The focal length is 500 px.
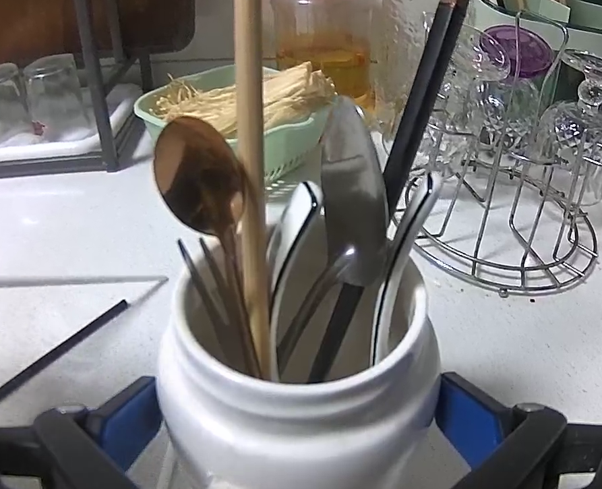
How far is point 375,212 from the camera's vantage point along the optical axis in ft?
0.333

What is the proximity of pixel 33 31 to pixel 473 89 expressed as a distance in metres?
0.419

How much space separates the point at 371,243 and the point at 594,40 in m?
0.418

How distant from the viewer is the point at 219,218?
0.330 feet

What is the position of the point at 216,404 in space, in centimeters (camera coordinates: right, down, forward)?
(-1.8, 3.3, 9.9)

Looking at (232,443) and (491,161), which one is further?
(491,161)

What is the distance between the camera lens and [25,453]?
0.235 feet

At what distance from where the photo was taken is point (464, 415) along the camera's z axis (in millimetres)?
104

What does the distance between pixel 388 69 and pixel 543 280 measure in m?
0.242

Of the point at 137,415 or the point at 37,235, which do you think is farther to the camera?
the point at 37,235

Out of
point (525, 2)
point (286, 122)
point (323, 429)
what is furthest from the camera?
point (525, 2)

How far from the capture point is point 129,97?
50.2cm

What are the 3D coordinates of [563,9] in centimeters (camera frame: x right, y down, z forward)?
(24.1, -21.8, 37.3)

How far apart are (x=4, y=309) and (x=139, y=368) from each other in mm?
115

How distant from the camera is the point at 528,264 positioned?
32.8 centimetres

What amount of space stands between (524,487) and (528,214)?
35.1 cm

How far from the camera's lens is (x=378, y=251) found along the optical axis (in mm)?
104

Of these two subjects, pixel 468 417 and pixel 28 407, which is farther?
pixel 28 407

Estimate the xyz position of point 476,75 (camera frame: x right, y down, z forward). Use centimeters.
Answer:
(12.1, -11.7, 31.3)

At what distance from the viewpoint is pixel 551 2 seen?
388mm

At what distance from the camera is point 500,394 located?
0.245 meters

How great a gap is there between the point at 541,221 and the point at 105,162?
0.374m

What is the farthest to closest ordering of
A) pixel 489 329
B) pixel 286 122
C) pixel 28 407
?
pixel 286 122 → pixel 489 329 → pixel 28 407
